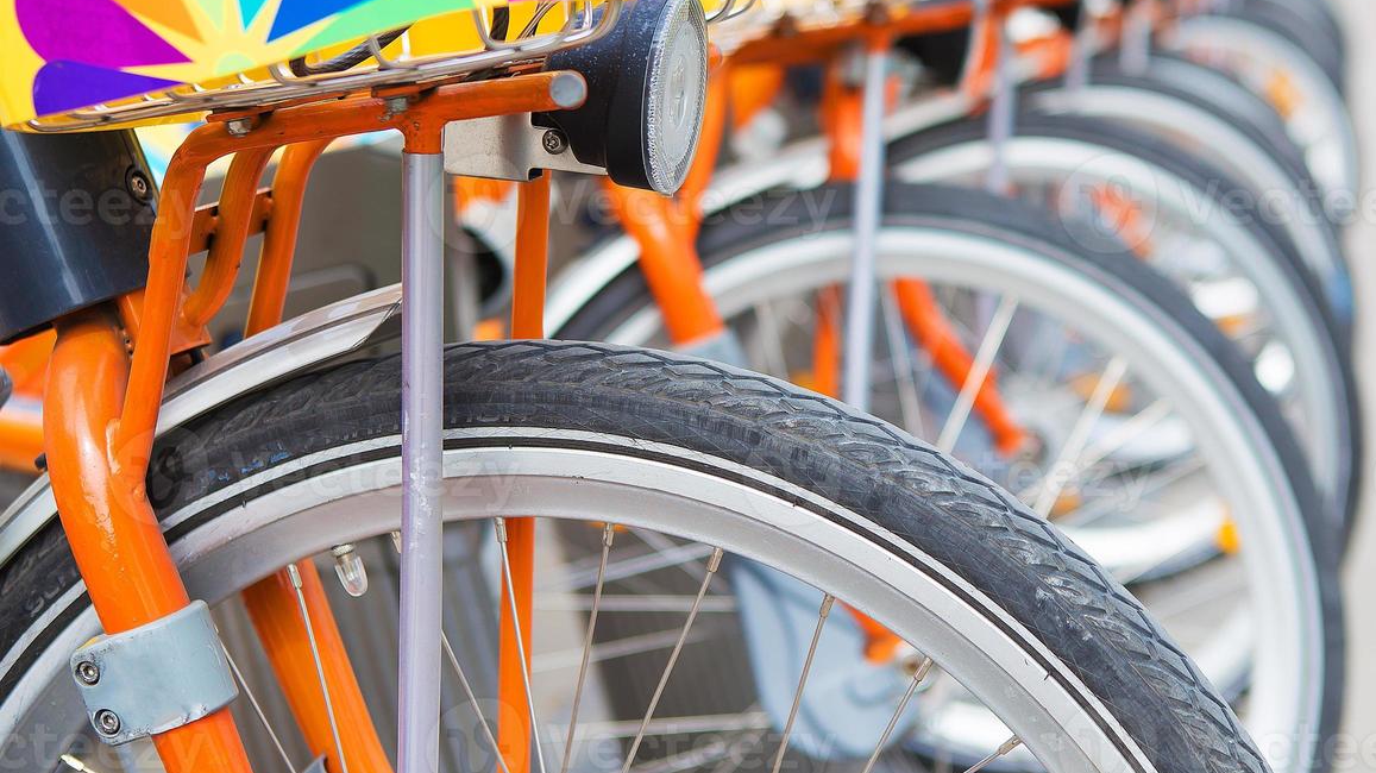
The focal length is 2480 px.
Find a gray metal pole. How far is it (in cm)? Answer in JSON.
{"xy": [866, 232], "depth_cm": 139.8}
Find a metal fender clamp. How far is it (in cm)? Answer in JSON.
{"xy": [155, 676], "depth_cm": 91.3}
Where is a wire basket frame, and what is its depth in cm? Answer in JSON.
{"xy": [402, 63], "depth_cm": 84.2}
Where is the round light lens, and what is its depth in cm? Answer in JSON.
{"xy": [676, 94], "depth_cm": 90.3}
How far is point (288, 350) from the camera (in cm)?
94.6
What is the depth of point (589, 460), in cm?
91.3
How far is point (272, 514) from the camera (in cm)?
93.7
